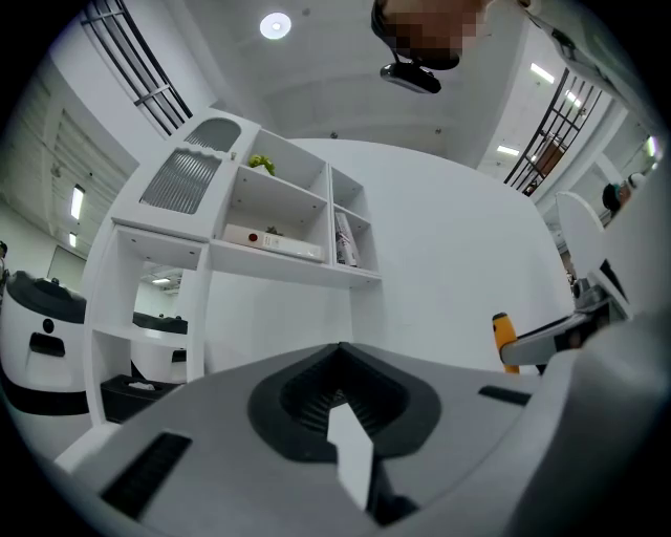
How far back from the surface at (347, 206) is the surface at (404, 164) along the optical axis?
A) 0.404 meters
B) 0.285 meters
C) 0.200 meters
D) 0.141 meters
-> B
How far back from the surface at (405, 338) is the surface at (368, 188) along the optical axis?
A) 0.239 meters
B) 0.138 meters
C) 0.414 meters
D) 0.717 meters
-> C
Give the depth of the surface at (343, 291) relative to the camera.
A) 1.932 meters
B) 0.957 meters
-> B
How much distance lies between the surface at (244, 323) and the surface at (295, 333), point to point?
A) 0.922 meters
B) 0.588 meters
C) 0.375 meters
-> C
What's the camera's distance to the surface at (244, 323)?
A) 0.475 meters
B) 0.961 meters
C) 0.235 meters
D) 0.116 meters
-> B
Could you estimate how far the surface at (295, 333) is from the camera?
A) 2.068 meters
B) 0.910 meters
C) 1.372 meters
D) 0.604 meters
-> B
